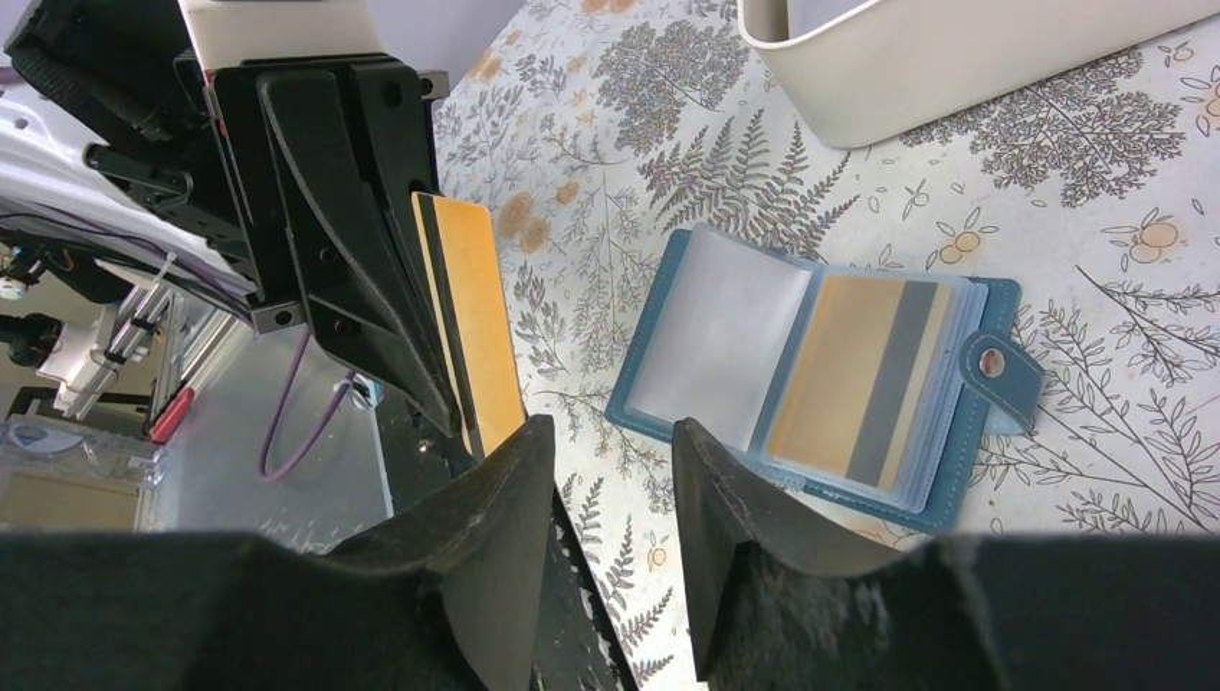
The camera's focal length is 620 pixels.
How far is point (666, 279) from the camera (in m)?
0.308
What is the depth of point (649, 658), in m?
0.276
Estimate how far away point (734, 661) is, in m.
0.073
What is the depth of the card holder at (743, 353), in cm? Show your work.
Real size ≈ 16.6 cm
Edge pixels: (648, 298), (1025, 426)
Size in the image = √((1025 - 648)² + (426 - 298)²) = 398 px
Depth = focal length × real size / size in the image = 620 × 16.6 / 398 = 25.9 cm
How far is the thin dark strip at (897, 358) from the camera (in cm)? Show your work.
Real size ≈ 8.4 cm
Edge pixels: (861, 481), (921, 282)
Size in the image = √((921 - 861)² + (481 - 282)²) = 208 px
Depth = focal length × real size / size in the image = 620 × 8.4 / 208 = 25.0 cm
